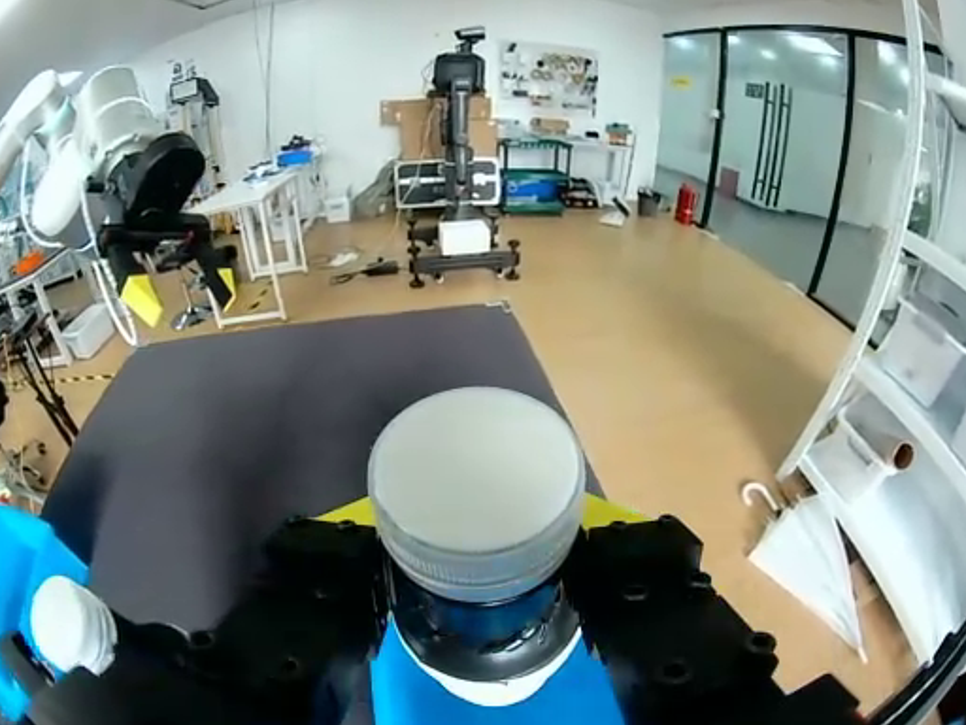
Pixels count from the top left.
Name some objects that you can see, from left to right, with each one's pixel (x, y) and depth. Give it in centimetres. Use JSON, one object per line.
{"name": "white table", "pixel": [253, 204], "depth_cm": 160.6}
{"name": "cardboard box", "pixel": [393, 112], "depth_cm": 329.8}
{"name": "cardboard box", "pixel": [419, 138], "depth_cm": 334.4}
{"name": "cardboard box", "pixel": [540, 125], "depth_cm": 375.1}
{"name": "white table", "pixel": [619, 157], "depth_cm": 413.8}
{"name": "red fire extinguisher", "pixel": [687, 195], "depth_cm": 361.5}

